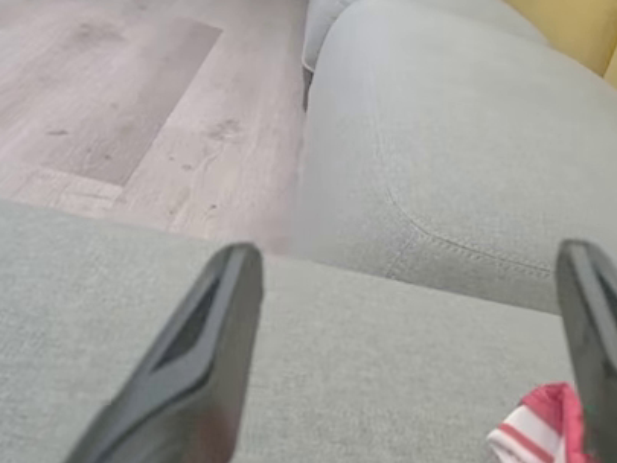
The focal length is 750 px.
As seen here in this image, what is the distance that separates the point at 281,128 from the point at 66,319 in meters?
1.374

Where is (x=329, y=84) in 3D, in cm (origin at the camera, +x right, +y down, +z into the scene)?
(3.2, -22.2, 111.7)

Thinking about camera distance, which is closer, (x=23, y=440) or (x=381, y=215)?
(x=23, y=440)

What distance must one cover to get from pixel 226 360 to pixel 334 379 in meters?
0.217

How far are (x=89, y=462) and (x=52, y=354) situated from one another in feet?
0.710

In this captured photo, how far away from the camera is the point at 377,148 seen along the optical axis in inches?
28.42

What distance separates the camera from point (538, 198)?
63.4 cm

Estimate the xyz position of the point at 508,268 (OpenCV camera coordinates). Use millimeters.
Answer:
(155, 29, 568)

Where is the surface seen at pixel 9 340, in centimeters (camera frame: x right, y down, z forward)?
(-10.5, 3.8, 27.9)

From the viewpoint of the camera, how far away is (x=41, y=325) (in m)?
0.292

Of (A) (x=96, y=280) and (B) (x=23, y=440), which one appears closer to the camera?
(B) (x=23, y=440)

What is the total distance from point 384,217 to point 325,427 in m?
0.356

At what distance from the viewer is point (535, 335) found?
392mm

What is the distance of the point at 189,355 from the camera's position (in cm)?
8.7

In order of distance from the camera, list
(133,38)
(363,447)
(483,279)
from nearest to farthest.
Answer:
(363,447)
(483,279)
(133,38)

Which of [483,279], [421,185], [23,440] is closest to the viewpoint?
[23,440]

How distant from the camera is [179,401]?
0.081 metres

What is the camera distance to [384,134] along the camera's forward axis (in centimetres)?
75.4

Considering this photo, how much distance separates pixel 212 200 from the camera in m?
1.265

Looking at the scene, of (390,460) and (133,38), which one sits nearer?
(390,460)

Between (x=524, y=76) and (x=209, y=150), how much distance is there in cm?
64.2

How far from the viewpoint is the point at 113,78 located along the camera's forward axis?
1639 millimetres

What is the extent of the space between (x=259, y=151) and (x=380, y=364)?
3.966ft
